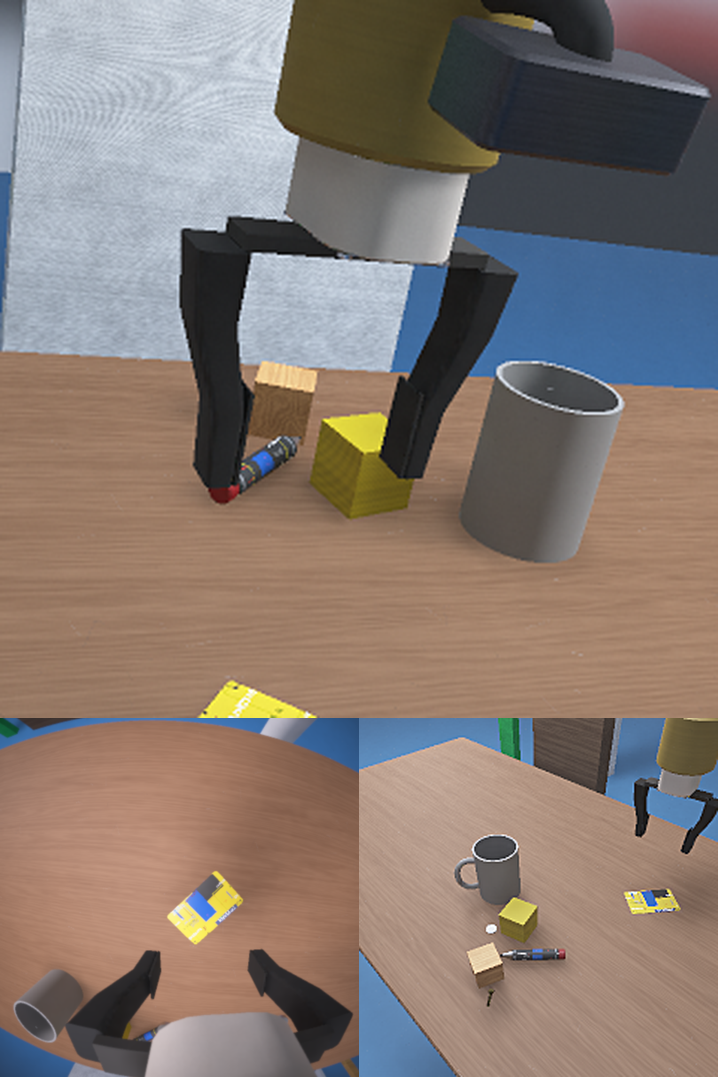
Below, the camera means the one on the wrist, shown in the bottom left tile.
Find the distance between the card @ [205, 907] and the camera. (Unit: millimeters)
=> about 262 mm
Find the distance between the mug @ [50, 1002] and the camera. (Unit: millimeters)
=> about 221 mm
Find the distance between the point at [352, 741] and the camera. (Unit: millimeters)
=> about 853 mm
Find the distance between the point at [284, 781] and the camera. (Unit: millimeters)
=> about 228 mm
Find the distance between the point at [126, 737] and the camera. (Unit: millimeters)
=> about 226 mm
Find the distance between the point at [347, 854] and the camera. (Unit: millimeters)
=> about 239 mm
